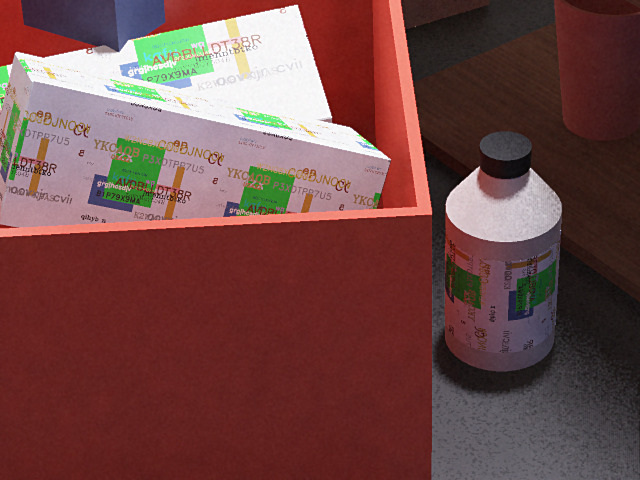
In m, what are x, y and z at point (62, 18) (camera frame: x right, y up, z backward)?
(-0.163, 0.140, -1.079)

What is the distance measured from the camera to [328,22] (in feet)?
3.923

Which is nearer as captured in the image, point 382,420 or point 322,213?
point 322,213

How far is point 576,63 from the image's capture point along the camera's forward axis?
1.187 metres

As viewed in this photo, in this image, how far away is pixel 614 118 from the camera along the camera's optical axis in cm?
120.9

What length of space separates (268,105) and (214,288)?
0.781 feet

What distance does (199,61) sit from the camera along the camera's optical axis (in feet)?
3.485

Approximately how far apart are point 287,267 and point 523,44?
561mm

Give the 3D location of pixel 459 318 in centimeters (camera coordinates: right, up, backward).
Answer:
(8.5, -4.8, -103.9)

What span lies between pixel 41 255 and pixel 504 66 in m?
0.580

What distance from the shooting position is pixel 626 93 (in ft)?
3.923

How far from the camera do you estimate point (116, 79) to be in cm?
90.8

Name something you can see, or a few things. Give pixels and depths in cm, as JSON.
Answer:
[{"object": "bottle", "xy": [502, 259], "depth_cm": 99.5}]

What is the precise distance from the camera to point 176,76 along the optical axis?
1.057 metres

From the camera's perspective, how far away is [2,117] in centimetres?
90.1

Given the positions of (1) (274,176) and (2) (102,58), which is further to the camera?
(2) (102,58)

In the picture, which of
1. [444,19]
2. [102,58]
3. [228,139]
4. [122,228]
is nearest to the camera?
[122,228]

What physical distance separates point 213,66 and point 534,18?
411 millimetres
